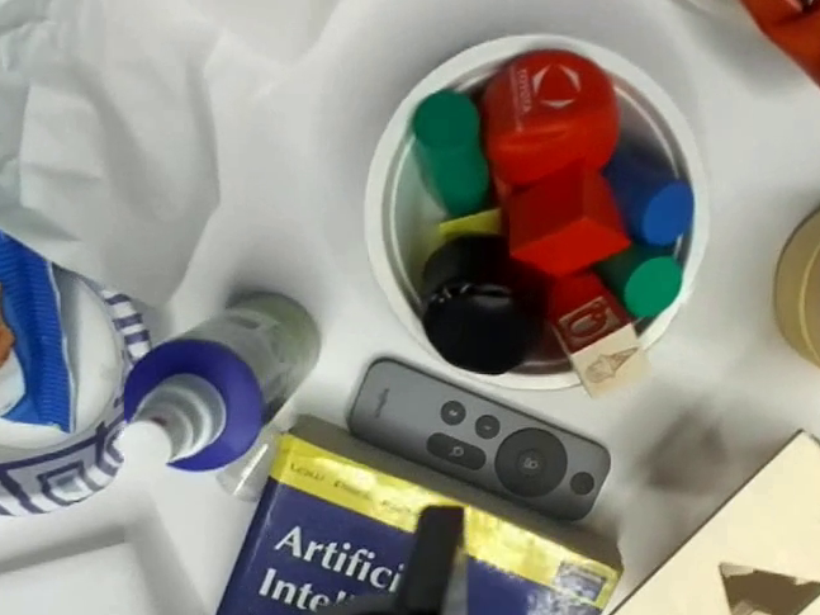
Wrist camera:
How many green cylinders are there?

Two

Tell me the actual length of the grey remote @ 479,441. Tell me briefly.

Maybe 5.5 inches.

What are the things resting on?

A white tabletop

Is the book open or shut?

Shut

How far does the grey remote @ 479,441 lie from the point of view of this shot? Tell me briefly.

Roughly 19.6 inches from the viewpoint.

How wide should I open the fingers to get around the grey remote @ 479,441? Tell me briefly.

My estimate is 1.8 inches.

